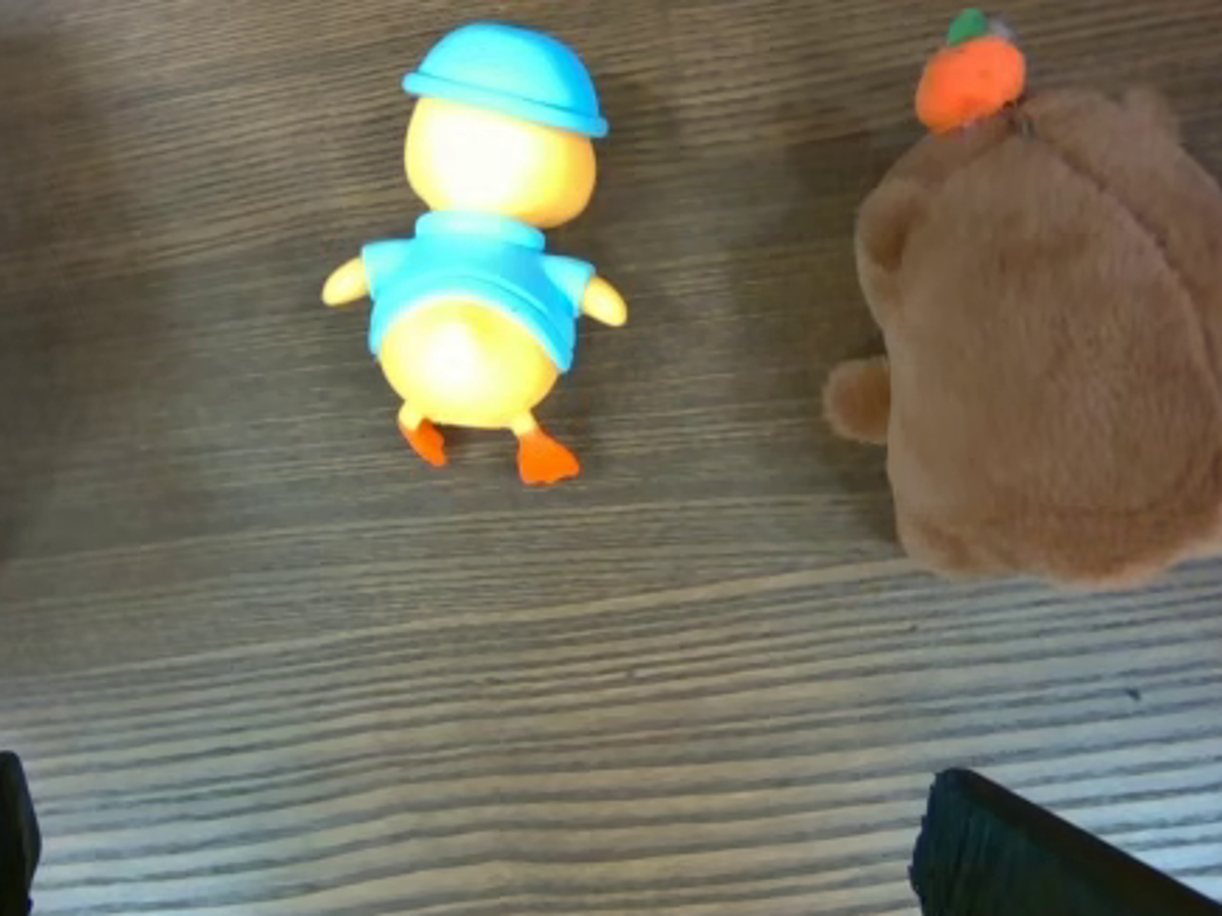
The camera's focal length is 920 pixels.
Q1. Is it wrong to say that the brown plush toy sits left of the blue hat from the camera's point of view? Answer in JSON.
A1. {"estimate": "yes"}

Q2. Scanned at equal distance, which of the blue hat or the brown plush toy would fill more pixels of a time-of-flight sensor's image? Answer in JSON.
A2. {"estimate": "the brown plush toy"}

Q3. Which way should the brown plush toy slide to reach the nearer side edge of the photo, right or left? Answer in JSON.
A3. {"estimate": "right"}

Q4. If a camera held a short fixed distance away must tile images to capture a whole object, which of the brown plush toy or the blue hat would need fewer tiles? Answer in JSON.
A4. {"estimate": "the blue hat"}

